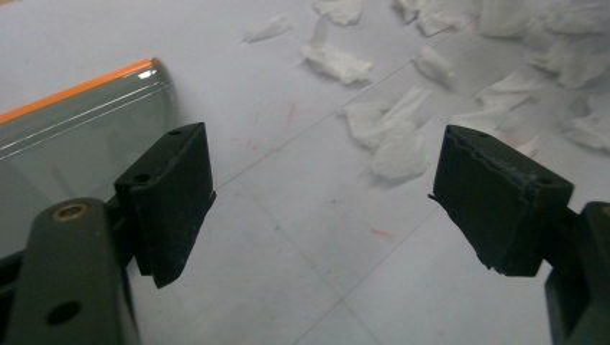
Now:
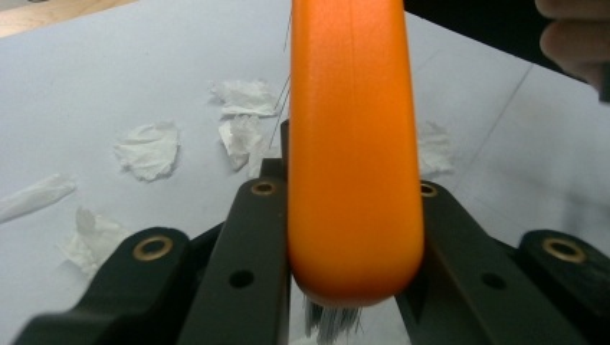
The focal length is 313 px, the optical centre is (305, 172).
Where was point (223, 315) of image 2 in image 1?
on the gripper
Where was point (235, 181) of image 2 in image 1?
[409, 29]
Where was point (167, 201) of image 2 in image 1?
[360, 38]
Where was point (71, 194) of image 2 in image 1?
[291, 30]
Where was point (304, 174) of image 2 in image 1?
out of view
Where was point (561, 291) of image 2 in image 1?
on the gripper
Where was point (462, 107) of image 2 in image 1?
out of view
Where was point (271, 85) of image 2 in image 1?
out of view
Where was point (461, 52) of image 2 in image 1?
out of view
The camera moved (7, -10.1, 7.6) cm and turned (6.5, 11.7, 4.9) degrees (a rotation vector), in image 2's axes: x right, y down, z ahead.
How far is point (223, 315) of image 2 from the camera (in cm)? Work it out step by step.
Same point in image 1: it moves with the camera, so can't triangulate
Depth ≈ 4.8 cm
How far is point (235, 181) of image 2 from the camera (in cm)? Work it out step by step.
Same point in image 1: (409, 29)
Lens distortion: small
Corrected for the turn = (409, 29) rotated by (-6.5, -11.7, -4.9) degrees = (329, 70)
Shift in y = 70 − 181 = -111 px
Pixels from centre = 70 − 172 = -102 px
Depth = (focal length × move down − pixels from centre × move ahead) ÷ shift = (313 × (-10.1) − (-102) × 7.6) ÷ (-111) = (-3161.3 − (-775.2)) ÷ (-111) = -2386.1 ÷ (-111) = 21.5 cm
